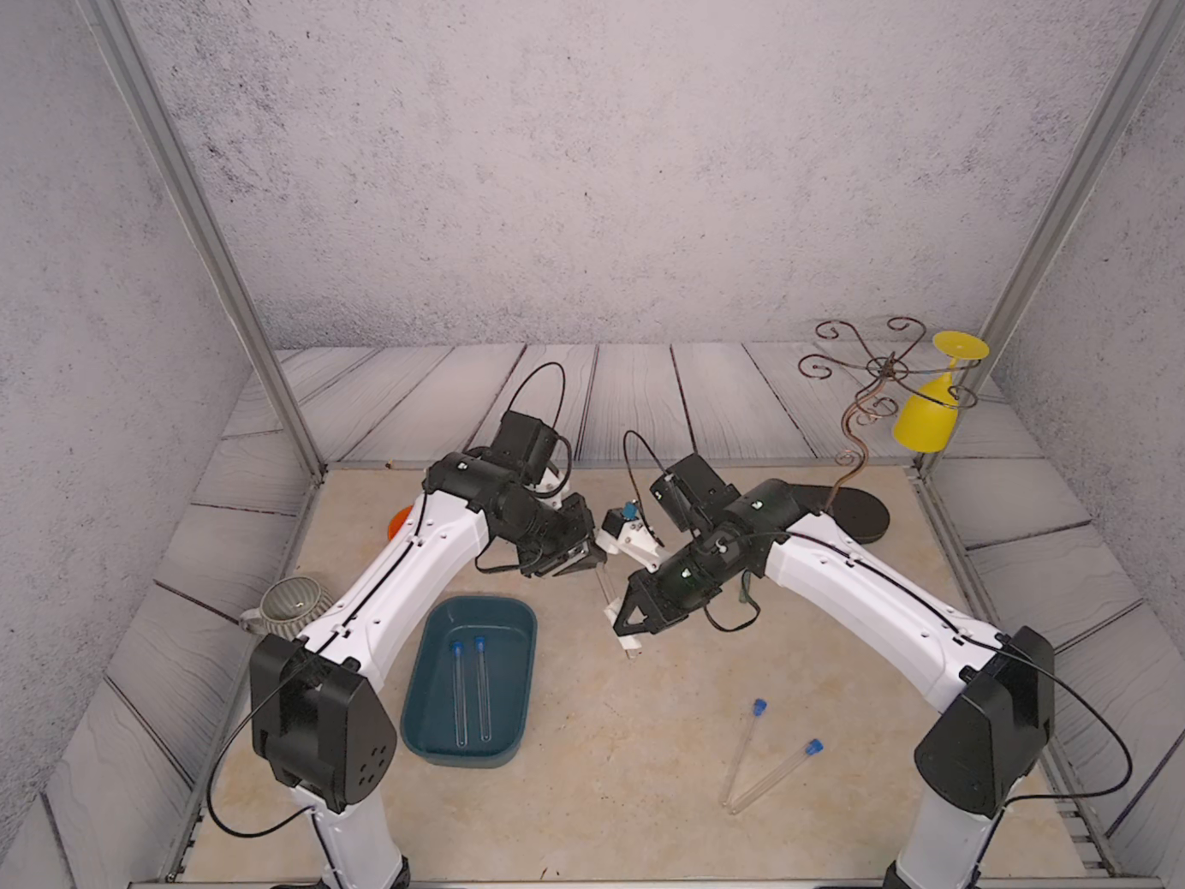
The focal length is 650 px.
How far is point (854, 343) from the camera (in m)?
0.964
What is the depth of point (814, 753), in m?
0.877
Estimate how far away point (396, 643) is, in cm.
51.6
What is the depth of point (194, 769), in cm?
90.3
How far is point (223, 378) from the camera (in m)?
0.983
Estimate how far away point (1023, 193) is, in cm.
89.4
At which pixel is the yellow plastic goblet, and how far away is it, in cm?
(925, 421), 99.2 cm
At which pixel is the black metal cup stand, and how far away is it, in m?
(884, 378), 0.923 m
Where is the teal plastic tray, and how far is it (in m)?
(470, 685), 0.937 m
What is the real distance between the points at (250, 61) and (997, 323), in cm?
110.9
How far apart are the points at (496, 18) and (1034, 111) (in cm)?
68.0
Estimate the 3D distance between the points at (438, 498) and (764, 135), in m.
0.659
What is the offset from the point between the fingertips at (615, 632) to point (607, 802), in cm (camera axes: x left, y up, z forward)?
0.7, -23.3, 7.1
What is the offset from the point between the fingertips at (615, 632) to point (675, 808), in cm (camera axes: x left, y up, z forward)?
-8.1, -24.0, 6.6
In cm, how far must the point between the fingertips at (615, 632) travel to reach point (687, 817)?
27.2
